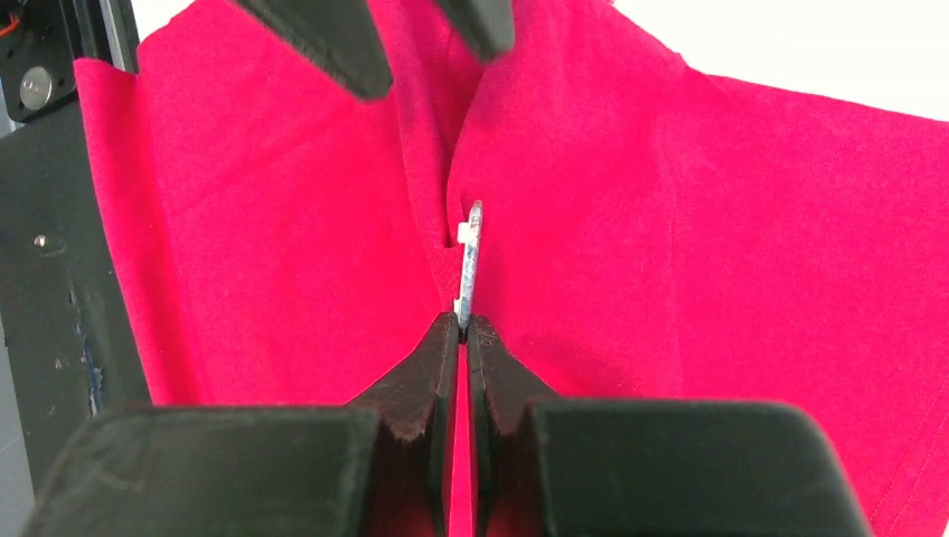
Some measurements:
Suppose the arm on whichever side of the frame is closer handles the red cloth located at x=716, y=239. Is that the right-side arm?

Yes.

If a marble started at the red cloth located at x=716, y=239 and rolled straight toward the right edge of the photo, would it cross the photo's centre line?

No.

